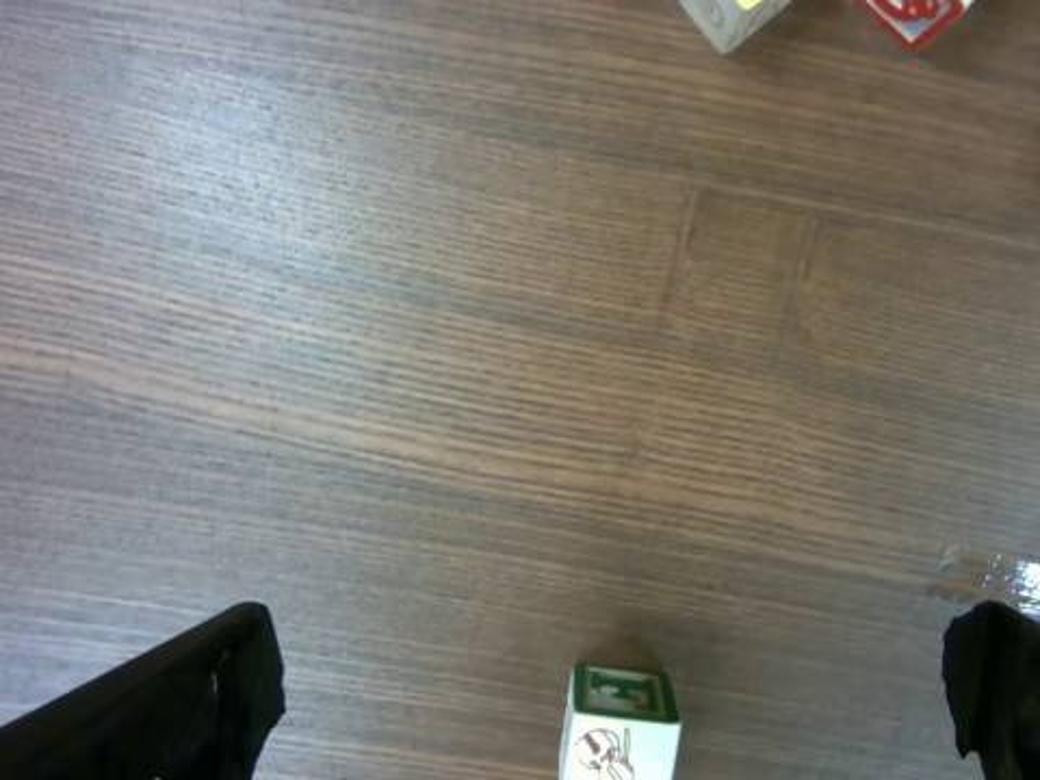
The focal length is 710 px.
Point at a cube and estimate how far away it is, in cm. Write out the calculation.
Location: (620, 733)
Endpoints: (566, 720), (678, 733)
Apparent span = √((678 − 566)² + (733 − 720)²) = 113 px
Physical span ≈ 3.0 cm
Depth = focal length × physical span / apparent span = 710 × 3.0 / 113 = 18.8 cm
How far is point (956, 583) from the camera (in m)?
0.219
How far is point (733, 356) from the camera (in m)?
0.211
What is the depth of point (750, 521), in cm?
21.5
